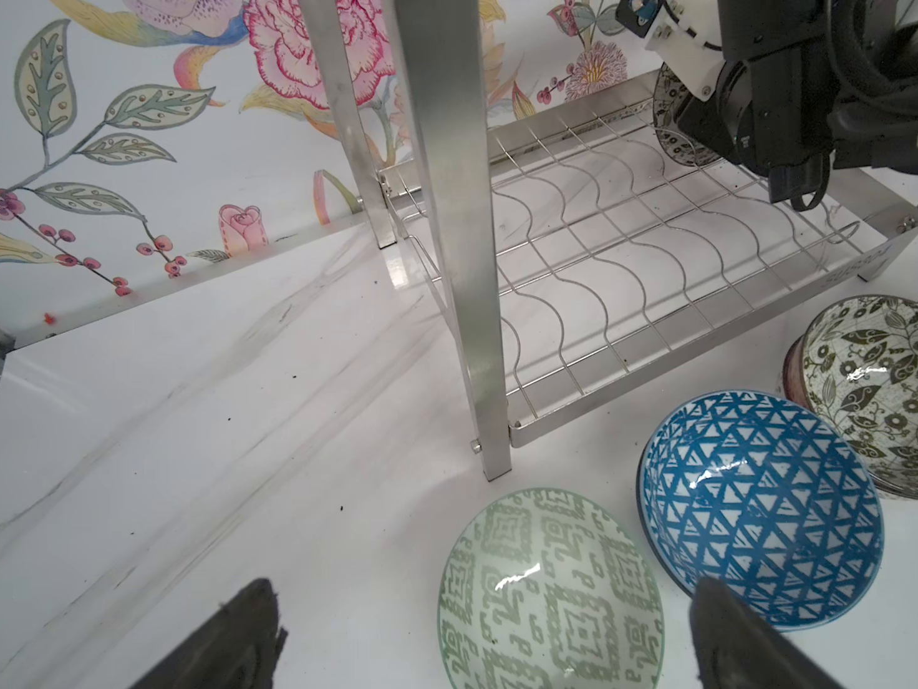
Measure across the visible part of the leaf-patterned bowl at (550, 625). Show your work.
True span: about 12.0 cm
Edge pixels: (438, 617), (662, 617)
Span in the image = 662 - 438 = 224 px
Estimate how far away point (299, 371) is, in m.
0.378
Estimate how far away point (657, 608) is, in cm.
22.2
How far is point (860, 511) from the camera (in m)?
0.224
